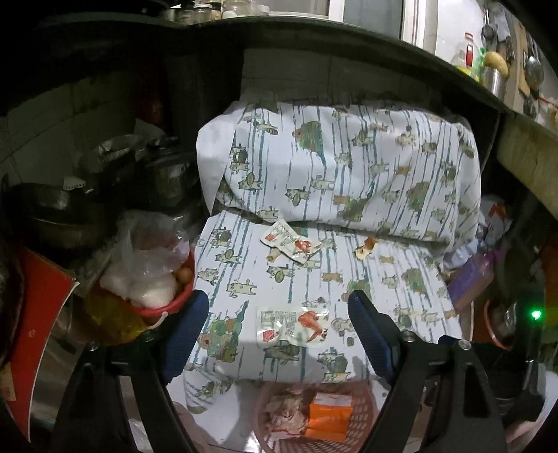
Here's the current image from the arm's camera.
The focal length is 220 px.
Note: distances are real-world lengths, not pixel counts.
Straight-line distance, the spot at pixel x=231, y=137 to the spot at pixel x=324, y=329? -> Approximately 40.4cm.
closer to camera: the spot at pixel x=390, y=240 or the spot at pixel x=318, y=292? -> The spot at pixel x=318, y=292.
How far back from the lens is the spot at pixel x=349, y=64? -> Approximately 51.4cm.
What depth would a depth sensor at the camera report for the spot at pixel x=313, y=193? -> Approximately 46.1cm.
